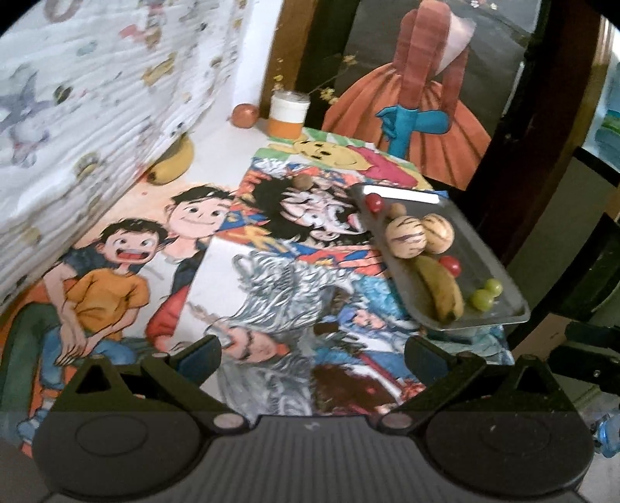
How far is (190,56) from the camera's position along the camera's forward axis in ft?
1.004

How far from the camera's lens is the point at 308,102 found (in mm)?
549

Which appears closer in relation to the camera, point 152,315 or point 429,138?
point 152,315

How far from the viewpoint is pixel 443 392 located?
68mm

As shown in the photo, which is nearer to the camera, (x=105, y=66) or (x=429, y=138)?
(x=105, y=66)

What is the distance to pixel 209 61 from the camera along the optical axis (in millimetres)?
341

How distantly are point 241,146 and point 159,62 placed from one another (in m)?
0.293

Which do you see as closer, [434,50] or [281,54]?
[281,54]

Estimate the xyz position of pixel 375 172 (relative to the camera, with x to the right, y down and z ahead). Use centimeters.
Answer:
(12.8, -19.3, 55.3)

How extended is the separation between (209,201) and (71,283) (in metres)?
0.201

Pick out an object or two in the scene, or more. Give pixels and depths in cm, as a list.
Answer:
- cartoon-printed cloth [271, 293]: 24.7 cm

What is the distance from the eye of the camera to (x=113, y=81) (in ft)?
0.545

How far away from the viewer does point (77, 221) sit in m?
0.189

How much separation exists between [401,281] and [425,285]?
0.122 ft

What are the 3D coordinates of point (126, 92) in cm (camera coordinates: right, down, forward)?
(-17.7, -16.7, 19.2)

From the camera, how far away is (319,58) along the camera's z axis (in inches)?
27.93

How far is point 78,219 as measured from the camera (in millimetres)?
190

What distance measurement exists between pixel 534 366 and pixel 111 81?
1.086 ft
